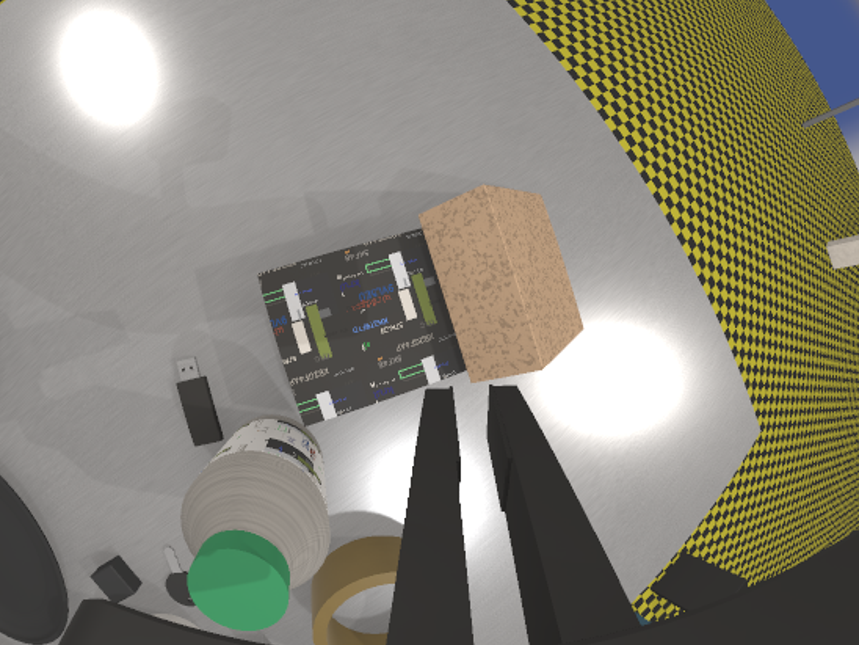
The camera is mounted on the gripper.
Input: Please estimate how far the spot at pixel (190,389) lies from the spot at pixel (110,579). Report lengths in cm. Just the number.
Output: 14.8
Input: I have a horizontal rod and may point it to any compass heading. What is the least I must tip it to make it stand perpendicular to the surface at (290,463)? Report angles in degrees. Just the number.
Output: 1
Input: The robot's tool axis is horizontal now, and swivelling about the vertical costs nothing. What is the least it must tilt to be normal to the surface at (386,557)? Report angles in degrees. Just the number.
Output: 0
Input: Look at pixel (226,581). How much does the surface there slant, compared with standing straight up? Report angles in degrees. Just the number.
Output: 90
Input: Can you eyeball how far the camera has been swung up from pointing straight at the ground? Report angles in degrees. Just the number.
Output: 15
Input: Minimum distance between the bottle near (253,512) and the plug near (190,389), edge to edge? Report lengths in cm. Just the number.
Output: 0.4
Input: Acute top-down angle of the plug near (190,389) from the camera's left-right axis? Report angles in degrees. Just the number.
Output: 75
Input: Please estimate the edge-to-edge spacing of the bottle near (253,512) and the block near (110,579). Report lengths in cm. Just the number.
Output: 10.9
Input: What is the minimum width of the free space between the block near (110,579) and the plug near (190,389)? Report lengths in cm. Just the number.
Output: 10.8
